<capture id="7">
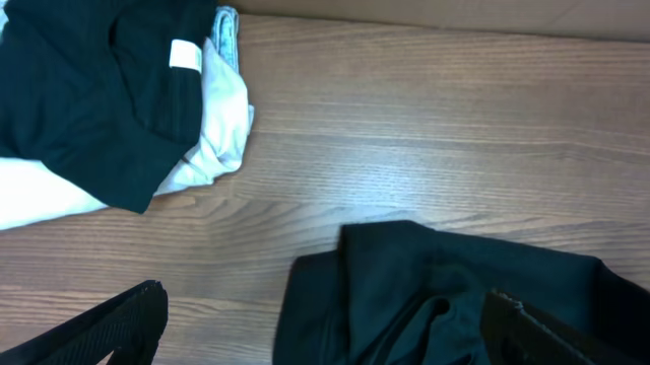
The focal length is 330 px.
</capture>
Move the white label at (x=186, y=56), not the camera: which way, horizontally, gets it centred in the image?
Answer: right
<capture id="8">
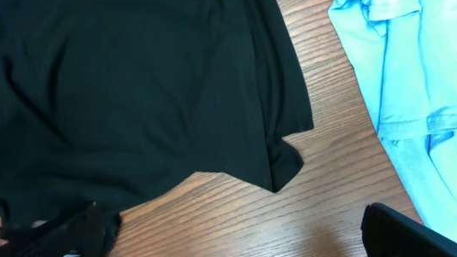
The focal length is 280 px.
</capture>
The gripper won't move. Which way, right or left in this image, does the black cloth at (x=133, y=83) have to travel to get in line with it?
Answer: right
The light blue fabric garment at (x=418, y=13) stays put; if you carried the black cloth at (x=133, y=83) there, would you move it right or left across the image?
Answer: right
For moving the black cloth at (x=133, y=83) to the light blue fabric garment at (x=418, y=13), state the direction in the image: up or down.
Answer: up
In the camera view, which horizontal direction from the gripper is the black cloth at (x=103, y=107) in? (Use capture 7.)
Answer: left
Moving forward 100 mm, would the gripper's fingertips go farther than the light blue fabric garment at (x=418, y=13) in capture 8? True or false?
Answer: false
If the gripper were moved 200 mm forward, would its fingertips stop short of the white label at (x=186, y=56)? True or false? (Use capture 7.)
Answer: true
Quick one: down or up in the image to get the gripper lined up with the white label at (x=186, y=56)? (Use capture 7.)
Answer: up
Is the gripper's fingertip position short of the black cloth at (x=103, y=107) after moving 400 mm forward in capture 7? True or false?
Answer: false
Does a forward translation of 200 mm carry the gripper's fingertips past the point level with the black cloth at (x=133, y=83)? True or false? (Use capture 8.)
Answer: false
